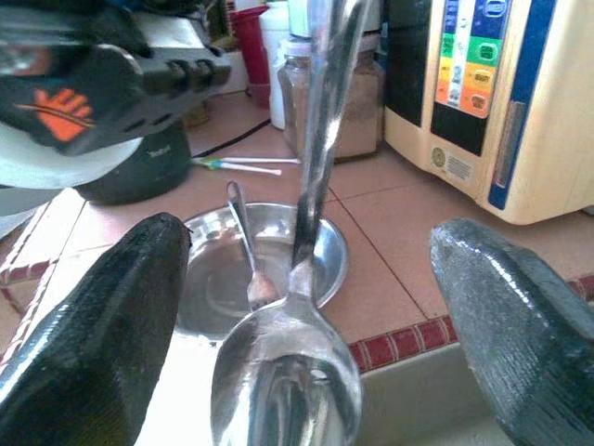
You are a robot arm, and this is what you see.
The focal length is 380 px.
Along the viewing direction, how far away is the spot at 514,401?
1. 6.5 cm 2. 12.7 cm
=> 1. 6.5 cm
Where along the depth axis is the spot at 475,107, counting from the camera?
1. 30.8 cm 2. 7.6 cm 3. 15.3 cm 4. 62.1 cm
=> 1. 30.8 cm
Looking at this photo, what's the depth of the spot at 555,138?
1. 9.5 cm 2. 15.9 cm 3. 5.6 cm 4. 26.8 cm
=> 4. 26.8 cm
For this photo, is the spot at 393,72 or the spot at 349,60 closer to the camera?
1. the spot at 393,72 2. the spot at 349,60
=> 2. the spot at 349,60
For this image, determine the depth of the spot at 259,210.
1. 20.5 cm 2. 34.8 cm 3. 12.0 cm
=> 2. 34.8 cm
